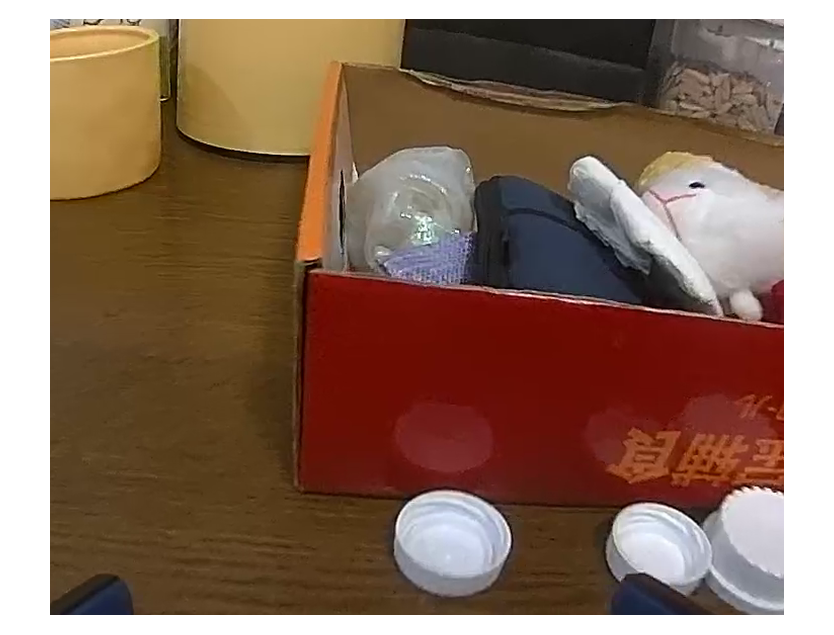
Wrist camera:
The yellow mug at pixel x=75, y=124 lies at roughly 342 millimetres from the camera.
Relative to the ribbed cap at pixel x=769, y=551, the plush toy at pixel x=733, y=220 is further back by 80 millimetres.
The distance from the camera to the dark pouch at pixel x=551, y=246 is 228 millimetres.
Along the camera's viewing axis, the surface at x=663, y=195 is 276 millimetres out.
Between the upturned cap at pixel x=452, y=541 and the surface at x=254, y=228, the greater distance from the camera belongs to the surface at x=254, y=228.
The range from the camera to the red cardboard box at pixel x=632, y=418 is 194 millimetres.
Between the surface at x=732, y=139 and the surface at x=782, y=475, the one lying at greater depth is the surface at x=732, y=139.
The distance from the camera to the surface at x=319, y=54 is 407 millimetres.
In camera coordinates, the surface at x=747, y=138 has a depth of 388 millimetres.
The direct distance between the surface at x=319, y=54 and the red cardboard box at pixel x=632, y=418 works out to 297 millimetres.
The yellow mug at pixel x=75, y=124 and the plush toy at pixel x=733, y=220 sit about 303 millimetres from each other.
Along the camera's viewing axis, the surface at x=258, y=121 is 419 millimetres out.
